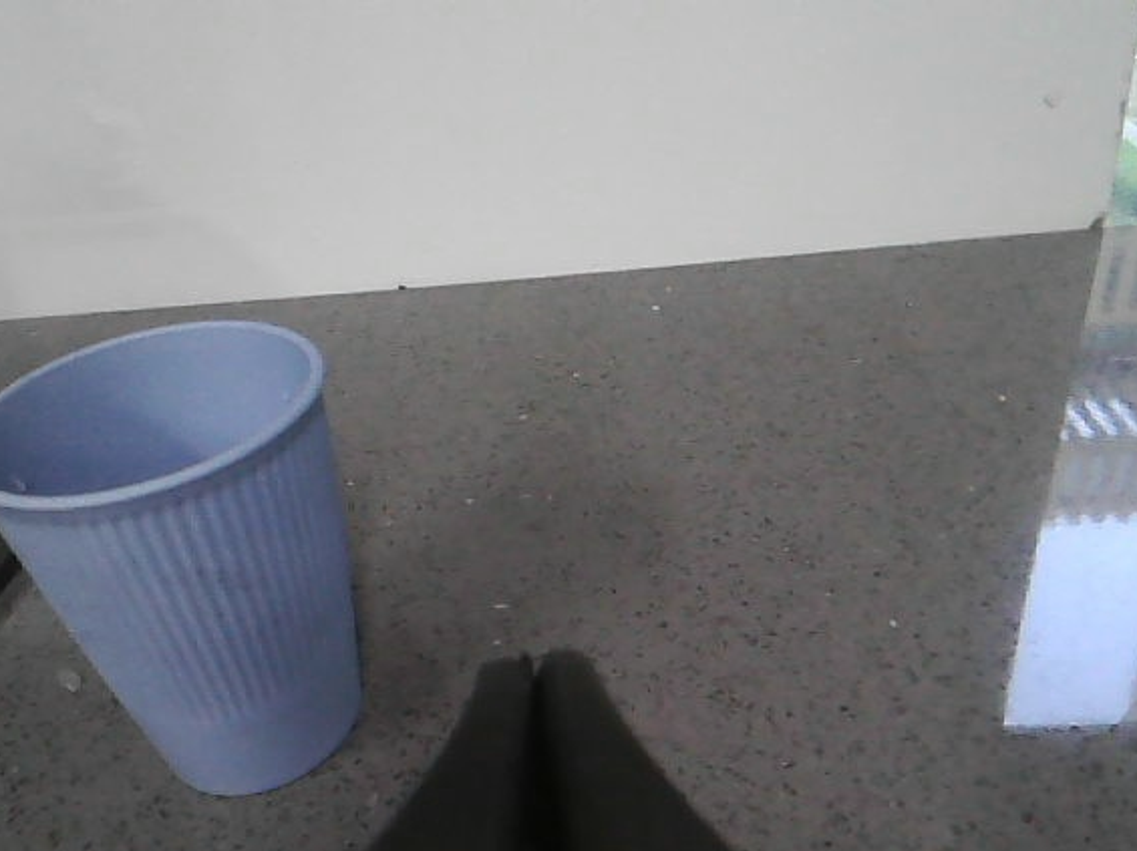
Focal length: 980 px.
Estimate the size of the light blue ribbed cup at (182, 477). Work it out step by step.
Physical size ≈ 12.0 cm
Edge pixels: (88, 348), (356, 713)
Size in the image = sqrt((356 - 88)^2 + (713 - 348)^2) = 453 px
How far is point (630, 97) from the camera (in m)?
0.47
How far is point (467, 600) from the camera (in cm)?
32.0
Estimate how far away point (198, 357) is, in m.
0.26
